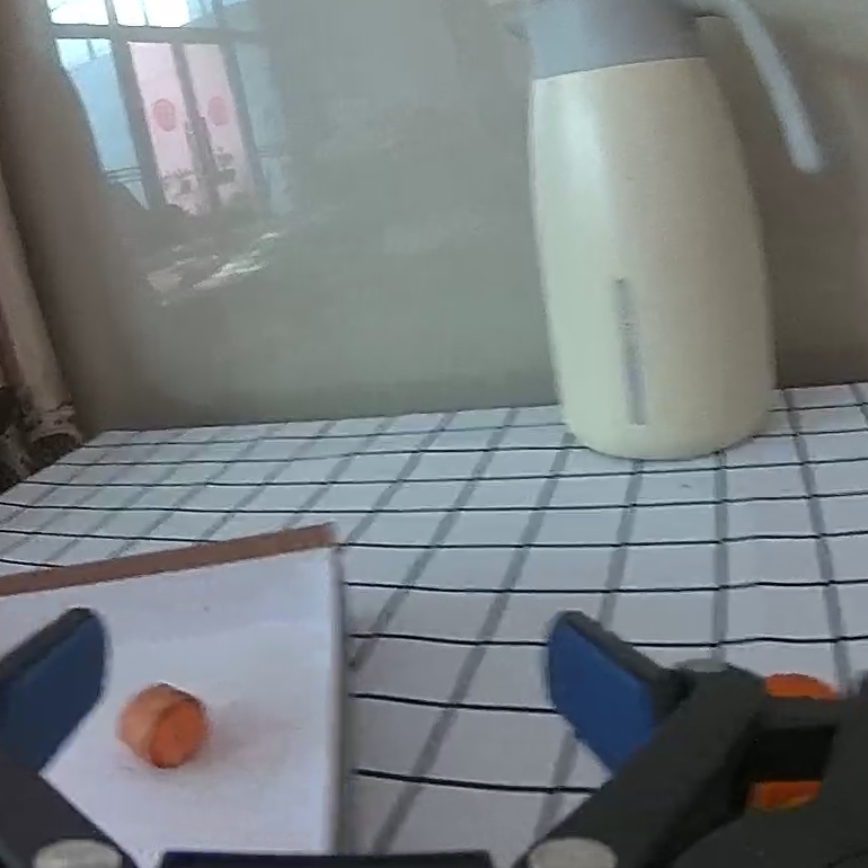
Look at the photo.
- closer to camera (the squat orange carrot chunk seen at (x=164, y=724) vs the cream thermos jug): squat orange carrot chunk
- the squat orange carrot chunk seen at (x=164, y=724) grasp width (m): 0.031
